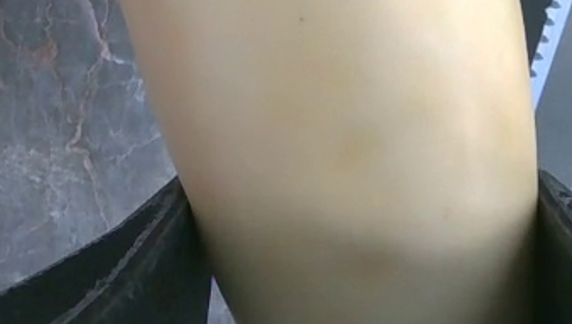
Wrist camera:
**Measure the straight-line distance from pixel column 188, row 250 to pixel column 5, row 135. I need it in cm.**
27.3 centimeters

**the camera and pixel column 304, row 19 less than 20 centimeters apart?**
yes

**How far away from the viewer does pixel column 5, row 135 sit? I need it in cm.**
36.3 centimeters

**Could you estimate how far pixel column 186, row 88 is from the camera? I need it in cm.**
11.2 centimeters

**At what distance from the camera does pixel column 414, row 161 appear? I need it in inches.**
4.1 inches

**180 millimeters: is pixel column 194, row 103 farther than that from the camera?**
no

